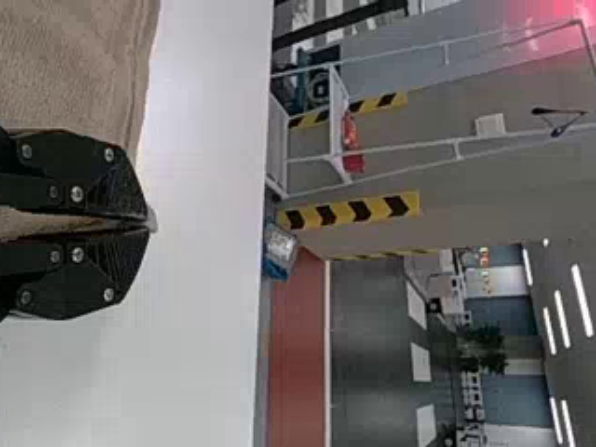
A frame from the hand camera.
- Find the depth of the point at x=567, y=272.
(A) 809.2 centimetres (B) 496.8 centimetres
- A
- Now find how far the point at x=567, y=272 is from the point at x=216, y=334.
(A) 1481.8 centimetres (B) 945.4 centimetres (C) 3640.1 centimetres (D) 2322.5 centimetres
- B
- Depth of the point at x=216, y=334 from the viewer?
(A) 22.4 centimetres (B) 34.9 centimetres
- B
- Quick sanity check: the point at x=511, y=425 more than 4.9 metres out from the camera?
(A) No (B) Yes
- B
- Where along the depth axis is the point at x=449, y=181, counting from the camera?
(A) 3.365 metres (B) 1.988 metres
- B
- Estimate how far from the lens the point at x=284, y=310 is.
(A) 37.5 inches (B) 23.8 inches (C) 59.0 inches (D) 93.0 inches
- D
